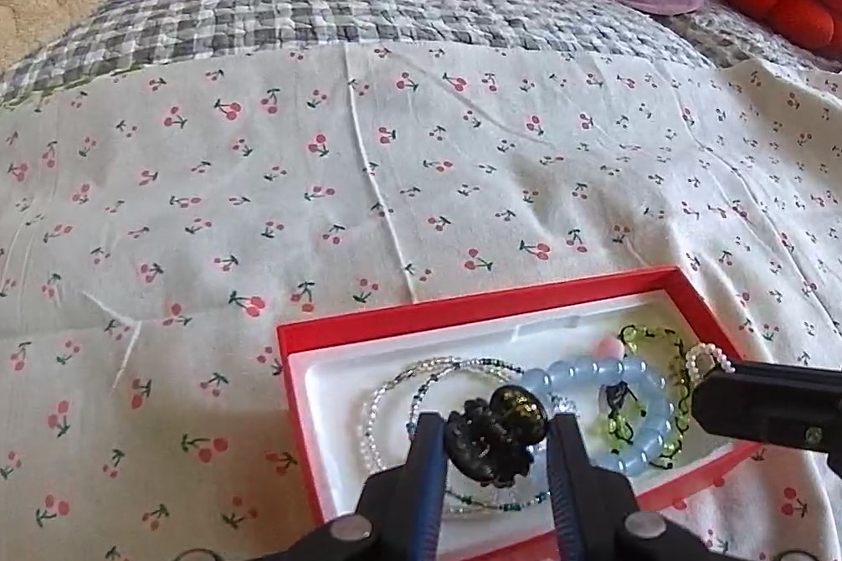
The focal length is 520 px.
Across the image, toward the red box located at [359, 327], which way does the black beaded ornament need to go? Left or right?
Left

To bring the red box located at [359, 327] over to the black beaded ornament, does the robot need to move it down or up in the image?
Down

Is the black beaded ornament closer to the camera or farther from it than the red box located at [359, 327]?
Closer

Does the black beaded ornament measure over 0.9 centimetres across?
Yes

